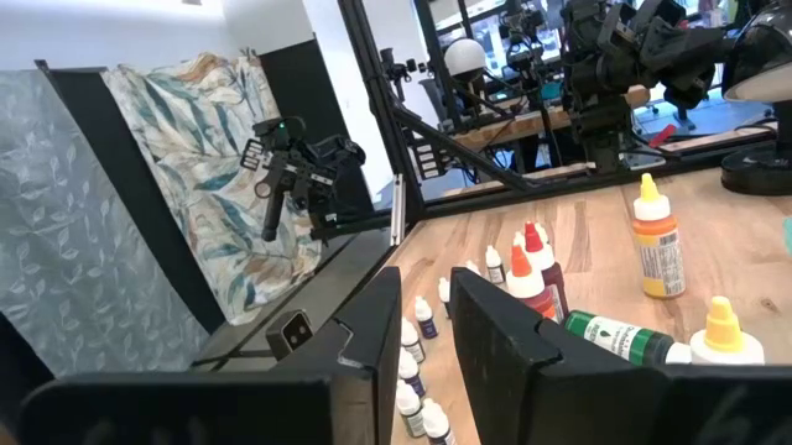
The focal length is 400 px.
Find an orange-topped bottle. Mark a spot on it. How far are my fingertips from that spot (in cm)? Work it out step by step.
Where the fingertips would meet: at (434, 291), depth ≈ 10.9 cm
Orange-topped bottle: at (656, 229), depth ≈ 35.5 cm
Ahead = object depth − fingertip depth = 35.5 − 10.9 = 24.6 cm
Right of the fingertips ≈ 22.2 cm
Down from the fingertips ≈ -1.3 cm
Total distance = √(ahead² + right² + down²) = √(24.6² + 22.2² + (-1.3)²) = 33.2 cm
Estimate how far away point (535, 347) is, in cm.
6.5
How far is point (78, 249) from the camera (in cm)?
195.4
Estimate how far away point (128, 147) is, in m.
2.314
